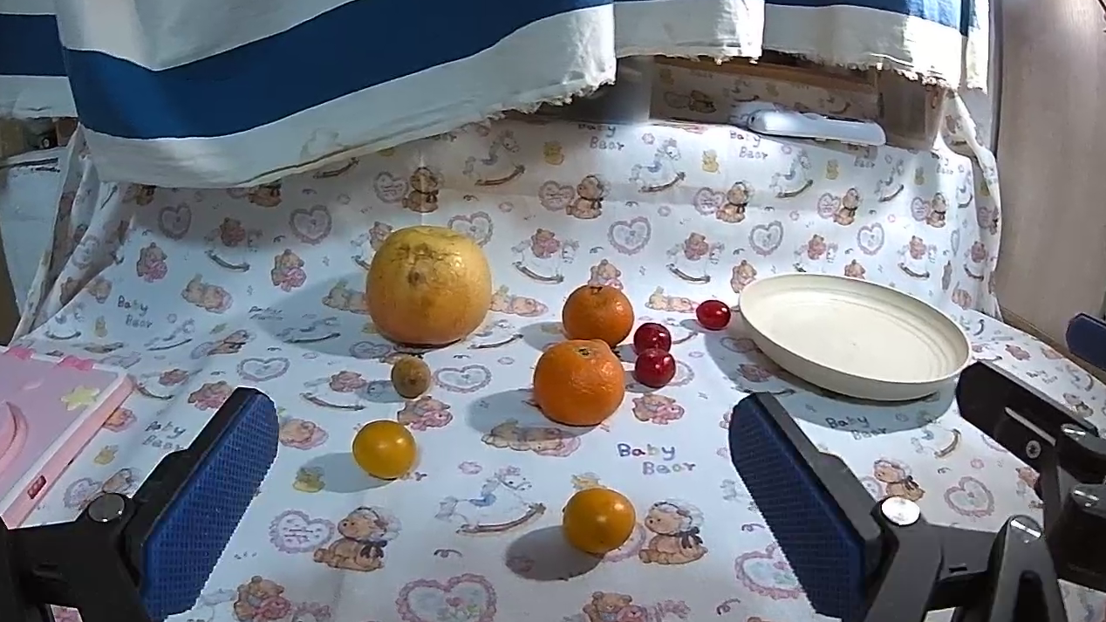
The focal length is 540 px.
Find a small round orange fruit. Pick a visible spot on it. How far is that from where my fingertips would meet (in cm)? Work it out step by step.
Where the fingertips would meet: pixel (498, 377), depth ≈ 13.1 cm
Small round orange fruit: pixel (577, 381), depth ≈ 26.6 cm
Ahead = object depth - fingertip depth = 26.6 - 13.1 = 13.5 cm
Right of the fingertips ≈ 4.0 cm
Down from the fingertips ≈ 3.9 cm
Total distance = sqrt(ahead^2 + right^2 + down^2) = sqrt(13.5^2 + 4.0^2 + 3.9^2) = 14.6 cm
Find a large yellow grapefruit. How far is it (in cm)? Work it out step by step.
Position in the image: (426, 279)
Edge pixels: (366, 286), (491, 286)
Size in the image = 491 - 366 = 125 px
Actual size ≈ 8.4 cm
Distance = focal length * actual size / size in the image = 540 * 8.4 / 125 = 36.3 cm
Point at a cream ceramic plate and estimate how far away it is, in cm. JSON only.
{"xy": [843, 334], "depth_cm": 35.2}
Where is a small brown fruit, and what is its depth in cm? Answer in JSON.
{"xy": [407, 373], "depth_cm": 29.8}
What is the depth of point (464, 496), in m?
0.22
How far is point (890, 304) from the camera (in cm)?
37.9
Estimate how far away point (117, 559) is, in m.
0.05
